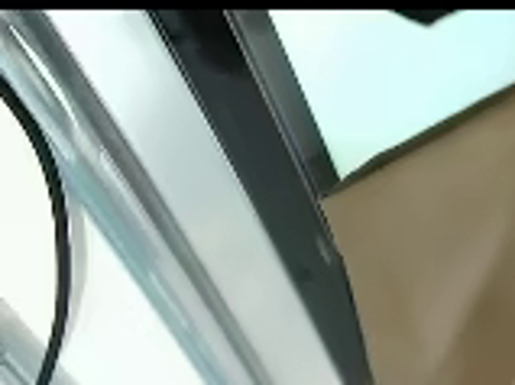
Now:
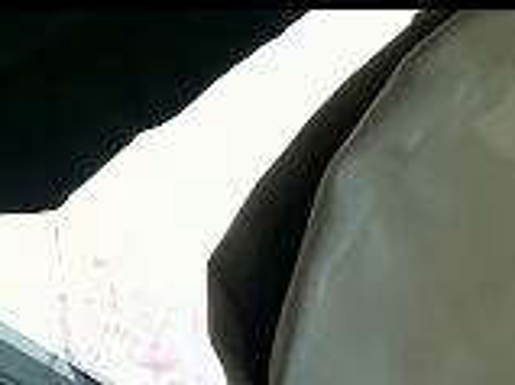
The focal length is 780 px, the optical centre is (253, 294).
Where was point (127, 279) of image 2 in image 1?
[405, 111]
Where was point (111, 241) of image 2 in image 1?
[409, 75]
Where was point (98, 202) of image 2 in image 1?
[415, 40]
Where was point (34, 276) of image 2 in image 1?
[350, 80]
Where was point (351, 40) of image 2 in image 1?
out of view
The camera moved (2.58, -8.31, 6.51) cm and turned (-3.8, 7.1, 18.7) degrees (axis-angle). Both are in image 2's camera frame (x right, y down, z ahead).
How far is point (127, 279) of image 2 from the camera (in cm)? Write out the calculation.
In image 1: (405, 111)
Lens distortion: small
Corrected for the turn = (405, 111) rotated by (3.8, -7.1, -18.7) degrees = (235, 35)
Shift in y = 35 − 279 = -244 px
Pixels from centre = 35 − 294 = -259 px
Depth = (focal length × move down − pixels from centre × move ahead) ÷ shift = (780 × (-8.31) − (-259) × 6.51) ÷ (-244) = (-6481.8 − (-1686.09)) ÷ (-244) = -4795.71 ÷ (-244) = 19.7 cm
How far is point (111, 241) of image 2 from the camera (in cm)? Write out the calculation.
In image 1: (409, 75)
Lens distortion: small
Corrected for the turn = (409, 75) rotated by (3.8, -7.1, -18.7) degrees = (227, -2)
Shift in y = -2 − 241 = -243 px
Pixels from centre = -2 − 294 = -296 px
Depth = (focal length × move down − pixels from centre × move ahead) ÷ shift = (780 × (-8.31) − (-296) × 6.51) ÷ (-243) = (-6481.8 − (-1926.96)) ÷ (-243) = -4554.84 ÷ (-243) = 18.7 cm
